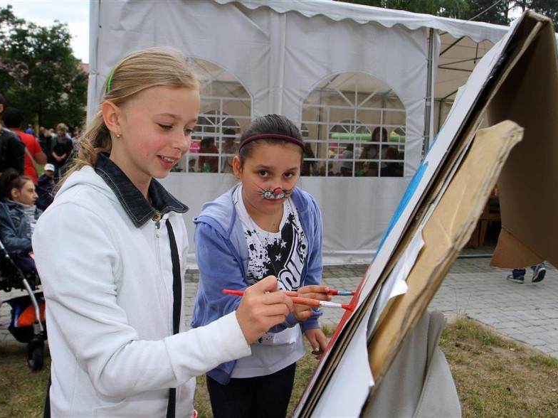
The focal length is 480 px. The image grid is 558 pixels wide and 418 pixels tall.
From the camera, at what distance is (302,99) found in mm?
6304

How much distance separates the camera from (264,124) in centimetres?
183

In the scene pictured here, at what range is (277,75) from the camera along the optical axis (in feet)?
20.2

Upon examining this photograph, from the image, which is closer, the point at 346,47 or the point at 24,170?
the point at 24,170

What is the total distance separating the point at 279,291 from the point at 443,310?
14.8ft

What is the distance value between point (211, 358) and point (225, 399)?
822mm

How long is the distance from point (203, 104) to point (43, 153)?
1.96m

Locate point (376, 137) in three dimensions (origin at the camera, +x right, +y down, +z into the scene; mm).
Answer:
(1386, -1013, 6899)

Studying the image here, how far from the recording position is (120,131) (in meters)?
1.30

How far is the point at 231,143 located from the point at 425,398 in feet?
18.1

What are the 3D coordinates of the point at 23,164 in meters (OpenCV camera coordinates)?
(-2.22, -0.39, 4.16)

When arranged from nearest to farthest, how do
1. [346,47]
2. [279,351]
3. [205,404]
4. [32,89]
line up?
[279,351]
[205,404]
[346,47]
[32,89]

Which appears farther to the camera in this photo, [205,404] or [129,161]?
[205,404]

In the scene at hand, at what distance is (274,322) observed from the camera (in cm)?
105

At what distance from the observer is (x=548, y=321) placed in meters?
4.91

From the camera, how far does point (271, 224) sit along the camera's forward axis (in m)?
1.87

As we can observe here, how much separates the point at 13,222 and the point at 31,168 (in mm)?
1379

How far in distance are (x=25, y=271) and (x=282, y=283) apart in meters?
2.60

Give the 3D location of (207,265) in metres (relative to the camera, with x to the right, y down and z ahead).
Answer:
(-0.25, 0.20, 1.67)

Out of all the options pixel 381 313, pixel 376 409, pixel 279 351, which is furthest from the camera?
pixel 279 351

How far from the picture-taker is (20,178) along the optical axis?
12.7 ft

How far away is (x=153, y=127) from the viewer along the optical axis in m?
1.24

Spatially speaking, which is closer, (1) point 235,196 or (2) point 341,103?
(1) point 235,196
